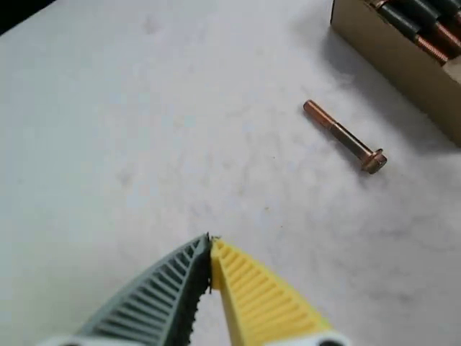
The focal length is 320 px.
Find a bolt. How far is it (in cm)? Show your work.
Position in the image: (343, 137)
Endpoints: (306, 113), (382, 167)
Size in the image = sqrt((382 - 306)**2 + (167 - 113)**2) = 93 px
Real size ~ 6.8 cm
Depth = focal length * real size / size in the image = 320 * 6.8 / 93 = 23.4 cm
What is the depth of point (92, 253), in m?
0.255
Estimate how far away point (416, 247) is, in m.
0.215
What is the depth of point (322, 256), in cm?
22.4
